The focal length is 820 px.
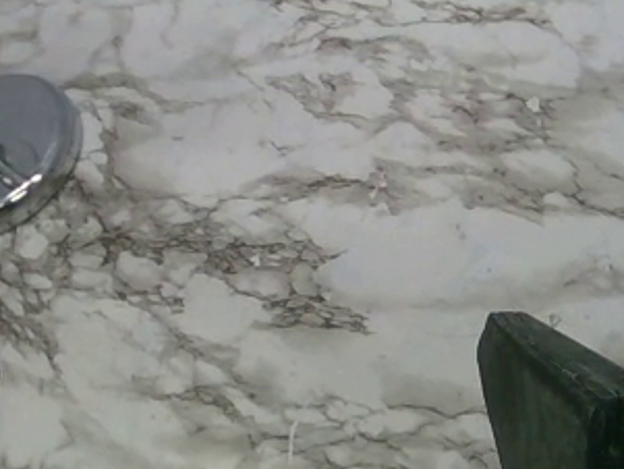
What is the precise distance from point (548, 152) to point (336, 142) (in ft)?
0.450

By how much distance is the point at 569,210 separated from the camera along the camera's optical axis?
48.7 cm

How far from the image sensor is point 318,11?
0.622 meters

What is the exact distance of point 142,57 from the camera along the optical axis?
2.117ft

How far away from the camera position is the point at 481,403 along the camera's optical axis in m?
0.443

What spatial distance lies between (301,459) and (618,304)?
19.3cm

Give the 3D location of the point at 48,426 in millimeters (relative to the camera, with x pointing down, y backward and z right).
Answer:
(119, -500, -164)

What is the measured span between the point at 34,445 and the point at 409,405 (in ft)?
0.760

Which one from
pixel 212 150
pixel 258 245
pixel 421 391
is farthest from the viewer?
pixel 212 150

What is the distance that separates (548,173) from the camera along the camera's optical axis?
503 mm

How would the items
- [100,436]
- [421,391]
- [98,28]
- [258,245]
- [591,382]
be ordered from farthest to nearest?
[98,28] > [258,245] > [100,436] > [421,391] > [591,382]

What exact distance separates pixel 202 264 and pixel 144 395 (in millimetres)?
92

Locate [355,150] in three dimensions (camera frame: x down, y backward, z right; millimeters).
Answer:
(-56, -548, 29)

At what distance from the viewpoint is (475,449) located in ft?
1.416

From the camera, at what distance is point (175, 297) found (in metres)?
0.524

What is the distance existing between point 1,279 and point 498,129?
355mm

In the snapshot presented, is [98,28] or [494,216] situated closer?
[494,216]

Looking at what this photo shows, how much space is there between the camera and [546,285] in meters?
0.468

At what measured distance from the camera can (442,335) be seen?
467mm

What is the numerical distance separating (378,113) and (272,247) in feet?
0.394

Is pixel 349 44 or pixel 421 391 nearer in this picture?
pixel 421 391

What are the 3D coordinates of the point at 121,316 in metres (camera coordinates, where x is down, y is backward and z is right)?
(0.053, -0.527, -0.124)
